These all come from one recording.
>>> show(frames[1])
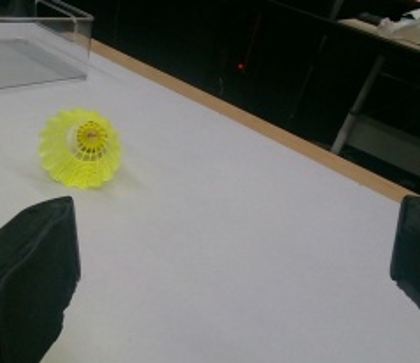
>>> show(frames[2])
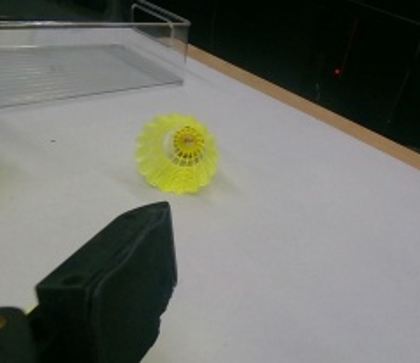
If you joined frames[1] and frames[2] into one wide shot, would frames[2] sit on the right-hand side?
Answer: no
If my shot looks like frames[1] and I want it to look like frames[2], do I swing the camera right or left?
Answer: left
